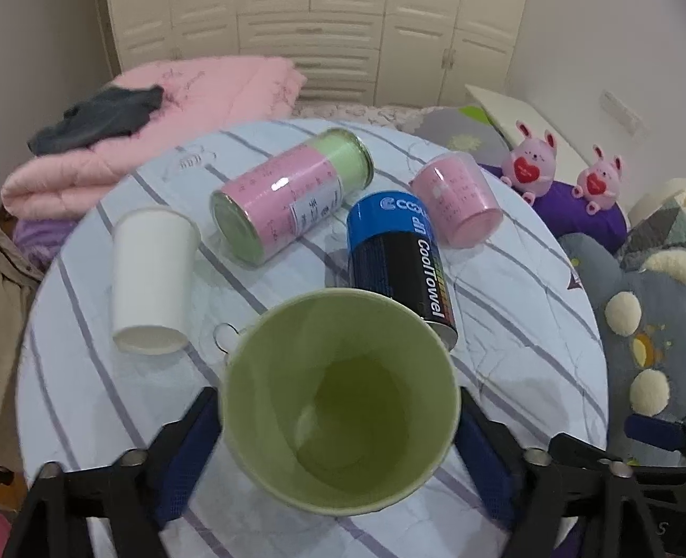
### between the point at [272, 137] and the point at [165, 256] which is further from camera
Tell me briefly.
The point at [272, 137] is more distant.

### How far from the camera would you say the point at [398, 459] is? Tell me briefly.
Close to 0.113 m.

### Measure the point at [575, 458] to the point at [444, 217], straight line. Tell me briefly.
approx 0.207 m

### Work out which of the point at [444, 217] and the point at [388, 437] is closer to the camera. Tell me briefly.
The point at [388, 437], it seems.

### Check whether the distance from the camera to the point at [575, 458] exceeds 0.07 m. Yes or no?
yes

